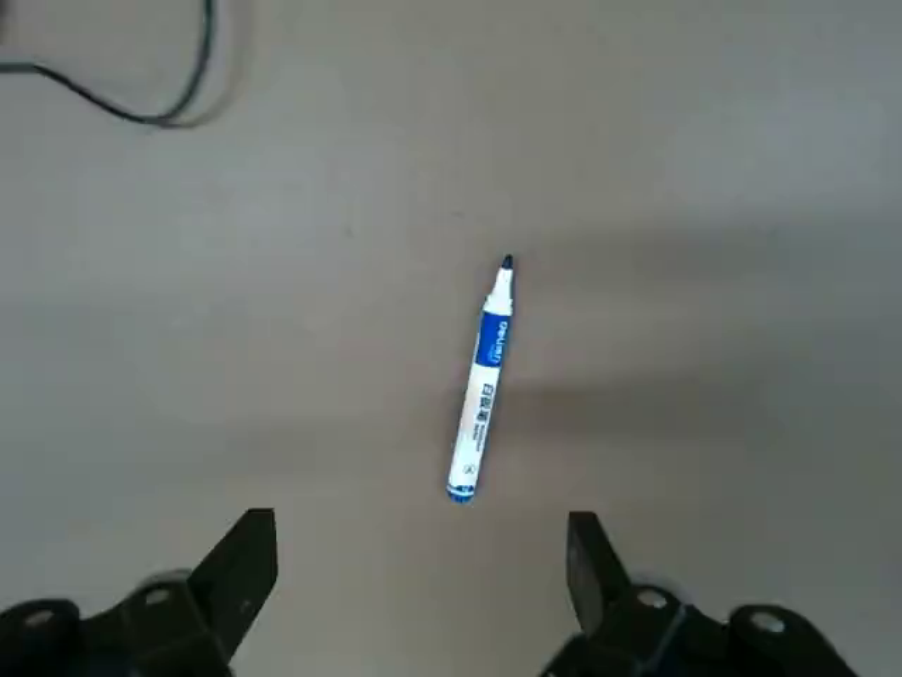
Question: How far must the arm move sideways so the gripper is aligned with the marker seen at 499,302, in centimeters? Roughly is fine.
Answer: 3 centimeters right

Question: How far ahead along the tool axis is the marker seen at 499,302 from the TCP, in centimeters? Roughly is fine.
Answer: 13 centimeters

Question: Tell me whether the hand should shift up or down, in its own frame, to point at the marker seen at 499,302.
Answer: up

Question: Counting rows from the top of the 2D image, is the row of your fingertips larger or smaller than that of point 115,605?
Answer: smaller

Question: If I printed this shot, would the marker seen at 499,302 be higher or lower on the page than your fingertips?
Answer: higher

